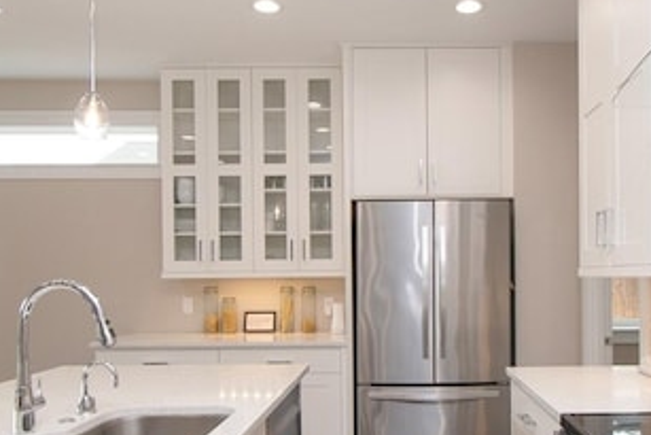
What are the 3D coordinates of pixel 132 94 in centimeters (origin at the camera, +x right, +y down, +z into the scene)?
(-132, -85, 477)

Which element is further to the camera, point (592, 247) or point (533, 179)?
point (533, 179)

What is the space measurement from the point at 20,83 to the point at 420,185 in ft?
9.90

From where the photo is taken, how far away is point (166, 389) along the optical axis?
218 cm

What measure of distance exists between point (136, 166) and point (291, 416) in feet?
9.18

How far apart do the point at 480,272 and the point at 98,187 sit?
282 centimetres

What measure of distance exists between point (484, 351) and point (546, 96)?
1.58 metres

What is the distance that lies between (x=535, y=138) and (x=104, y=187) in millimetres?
3016

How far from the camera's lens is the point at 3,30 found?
3875mm

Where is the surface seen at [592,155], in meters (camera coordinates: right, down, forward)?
(1.06, -0.24, 2.34)

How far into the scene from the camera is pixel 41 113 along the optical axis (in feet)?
15.8

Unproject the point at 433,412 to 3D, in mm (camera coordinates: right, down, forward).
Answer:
(631, 1129, 3428)

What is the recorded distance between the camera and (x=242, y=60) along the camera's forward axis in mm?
4194

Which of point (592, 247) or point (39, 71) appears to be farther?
point (39, 71)

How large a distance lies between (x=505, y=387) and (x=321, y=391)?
1101 millimetres

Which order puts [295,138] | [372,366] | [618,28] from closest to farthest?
1. [618,28]
2. [372,366]
3. [295,138]

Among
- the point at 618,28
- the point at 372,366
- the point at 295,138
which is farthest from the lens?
the point at 295,138

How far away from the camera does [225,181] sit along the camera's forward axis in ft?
14.0

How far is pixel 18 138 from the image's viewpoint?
16.0 feet

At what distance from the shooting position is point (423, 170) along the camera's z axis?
371cm

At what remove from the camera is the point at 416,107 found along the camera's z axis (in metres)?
3.76

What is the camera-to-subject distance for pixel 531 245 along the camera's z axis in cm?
356
